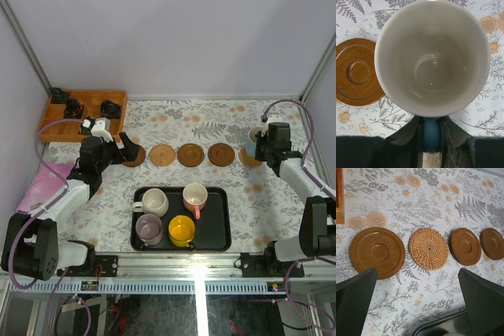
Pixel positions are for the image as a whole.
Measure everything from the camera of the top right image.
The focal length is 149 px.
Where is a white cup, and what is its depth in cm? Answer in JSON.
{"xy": [432, 57], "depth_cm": 15.4}
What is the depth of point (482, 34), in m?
0.101
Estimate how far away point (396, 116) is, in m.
0.248
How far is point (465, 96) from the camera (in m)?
0.105
